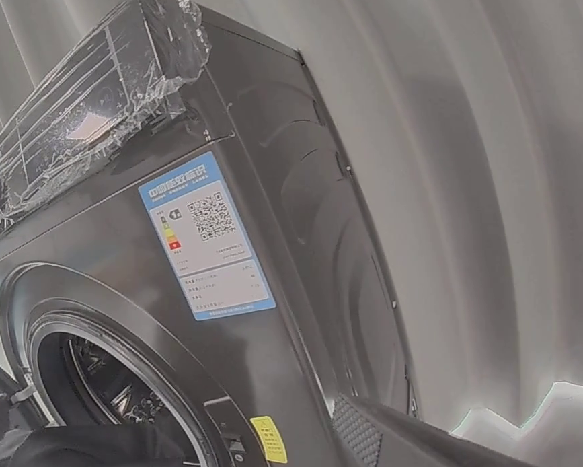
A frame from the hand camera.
When you look at this picture and think about how far things are from the camera, which would you say is nearer, the spot at pixel x=271, y=163 or the spot at pixel x=448, y=175? Format: JSON

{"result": "spot at pixel x=271, y=163"}

Distance of the spot at pixel x=331, y=161 from camera < 7.8 inches? Format: JSON

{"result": false}

Work out how far the spot at pixel x=16, y=207 is from the camera's viewpoint. In inches, please. Format: JSON

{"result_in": 10.6}

Looking at this photo, is the spot at pixel x=25, y=145 farther from the camera than the spot at pixel x=91, y=400? Format: JSON

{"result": false}

Compute the depth of the spot at pixel x=435, y=356 in camera coordinates. In inches, please. Format: JSON

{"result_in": 26.9}

How far is the spot at pixel x=448, y=175 located from the spot at pixel x=91, y=400, in inches? Format: JSON

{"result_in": 28.4}

